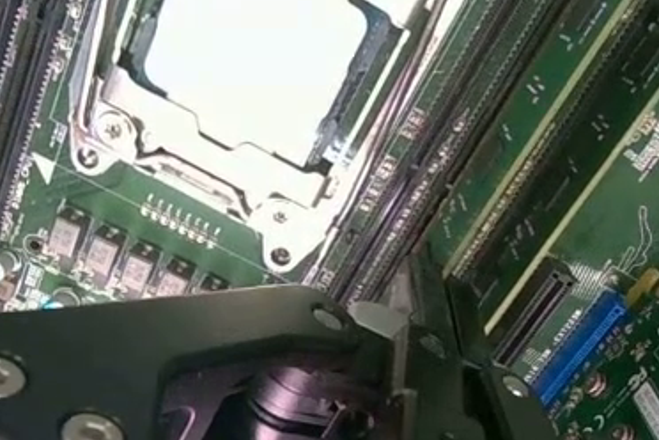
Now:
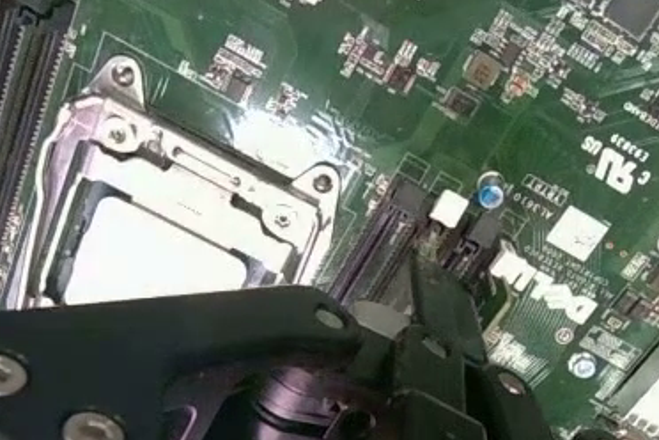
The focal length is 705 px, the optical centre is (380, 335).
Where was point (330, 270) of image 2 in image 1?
[464, 31]
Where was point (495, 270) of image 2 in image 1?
out of view
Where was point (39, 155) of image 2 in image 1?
out of view
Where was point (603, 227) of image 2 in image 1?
out of view
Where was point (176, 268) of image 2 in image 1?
[281, 24]
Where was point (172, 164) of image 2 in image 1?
out of view
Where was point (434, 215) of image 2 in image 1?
out of view
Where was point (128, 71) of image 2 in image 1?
out of view
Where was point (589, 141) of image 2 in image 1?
out of view
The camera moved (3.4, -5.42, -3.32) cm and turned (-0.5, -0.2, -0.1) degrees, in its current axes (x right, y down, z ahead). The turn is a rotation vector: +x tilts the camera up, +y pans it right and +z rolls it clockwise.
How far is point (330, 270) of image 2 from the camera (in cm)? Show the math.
Match in image 1: (464, 31)
Lens distortion: small
Corrected for the turn = (464, 31) rotated by (0.5, 0.2, 0.1) degrees = (467, 24)
Parallax in y = 24 - 270 = -246 px
Pixels from centre = 24 - 335 = -311 px
Depth = (focal length × move down - pixels from centre × move ahead) / parallax = (705 × (-5.42) - (-311) × (-3.32)) / (-246) = (-3821.1 - 1032.52) / (-246) = -4853.62 / (-246) = 19.7 cm
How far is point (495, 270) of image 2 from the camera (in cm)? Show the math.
Match in image 1: out of view, so can't triangulate
Estimated depth ≈ 17.5 cm
